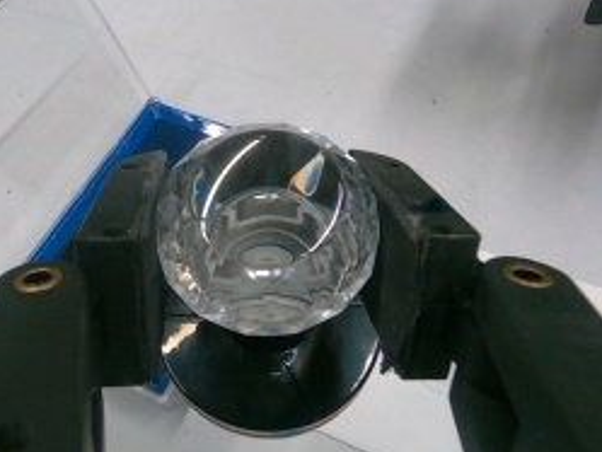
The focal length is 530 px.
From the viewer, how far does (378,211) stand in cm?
9.8

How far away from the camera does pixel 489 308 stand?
7.8 centimetres

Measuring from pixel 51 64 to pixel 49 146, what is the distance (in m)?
0.053

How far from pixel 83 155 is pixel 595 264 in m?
0.256

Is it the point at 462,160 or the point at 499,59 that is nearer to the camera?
the point at 462,160

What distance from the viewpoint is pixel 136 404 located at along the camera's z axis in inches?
8.04

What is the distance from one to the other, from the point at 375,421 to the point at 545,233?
12.3cm

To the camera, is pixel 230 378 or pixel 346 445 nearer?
pixel 230 378

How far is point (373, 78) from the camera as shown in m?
0.312

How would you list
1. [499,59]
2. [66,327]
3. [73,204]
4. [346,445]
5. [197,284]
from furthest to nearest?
[499,59] → [73,204] → [346,445] → [197,284] → [66,327]

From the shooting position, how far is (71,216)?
231mm

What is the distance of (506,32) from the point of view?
0.338 m

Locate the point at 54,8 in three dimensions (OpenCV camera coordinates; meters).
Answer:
(-0.110, -0.097, 0.221)

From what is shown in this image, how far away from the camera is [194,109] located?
29.3 cm

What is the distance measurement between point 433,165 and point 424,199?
7.62 inches

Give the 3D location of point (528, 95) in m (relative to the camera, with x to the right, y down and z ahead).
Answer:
(0.124, -0.072, 0.309)

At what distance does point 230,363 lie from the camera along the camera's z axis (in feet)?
0.365

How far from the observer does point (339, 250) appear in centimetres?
9.7

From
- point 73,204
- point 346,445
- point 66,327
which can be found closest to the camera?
point 66,327

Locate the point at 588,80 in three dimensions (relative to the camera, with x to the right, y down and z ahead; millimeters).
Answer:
(160, -82, 318)

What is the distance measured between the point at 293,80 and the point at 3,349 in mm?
270

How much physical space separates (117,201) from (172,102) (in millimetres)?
223

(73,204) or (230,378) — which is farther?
(73,204)
